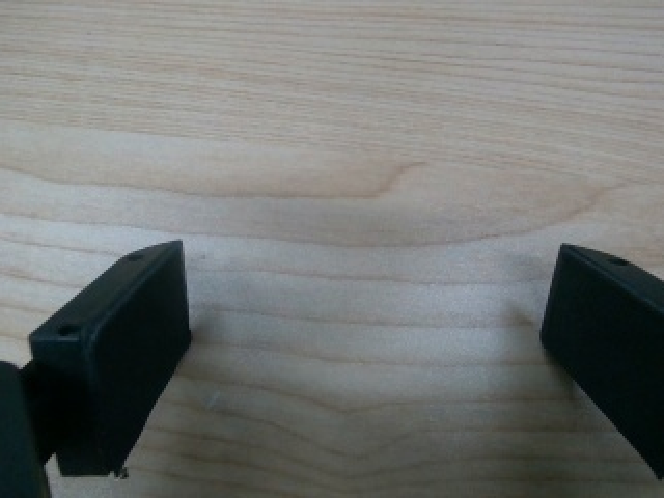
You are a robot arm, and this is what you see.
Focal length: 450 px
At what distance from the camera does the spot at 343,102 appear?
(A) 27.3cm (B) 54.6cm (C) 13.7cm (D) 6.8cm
C
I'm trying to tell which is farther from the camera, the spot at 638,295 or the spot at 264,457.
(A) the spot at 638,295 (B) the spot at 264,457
B
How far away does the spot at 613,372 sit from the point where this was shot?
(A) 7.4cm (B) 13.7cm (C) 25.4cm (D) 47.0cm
A
